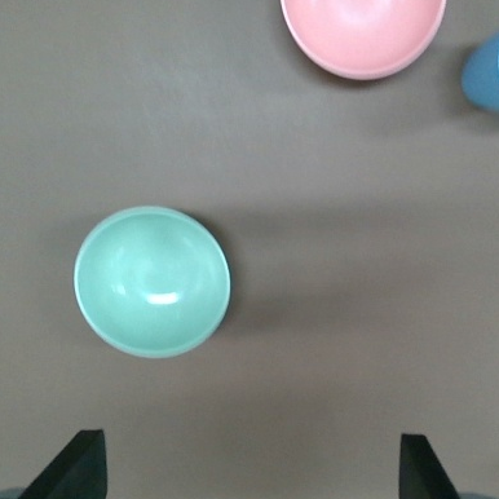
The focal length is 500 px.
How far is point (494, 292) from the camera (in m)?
0.523
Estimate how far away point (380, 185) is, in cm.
49.1
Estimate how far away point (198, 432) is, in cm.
53.8
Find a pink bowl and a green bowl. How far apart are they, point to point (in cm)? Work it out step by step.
Pink bowl: pixel (362, 8), depth: about 44.1 cm
Green bowl: pixel (150, 266), depth: about 48.3 cm
Offset in the image plane: about 30.4 cm
Depth offset = 48.3 - 44.1 = 4.2 cm
Straight-line distance = sqrt(offset in the image plane^2 + depth offset^2) = sqrt(30.4^2 + 4.2^2) = 30.7 cm
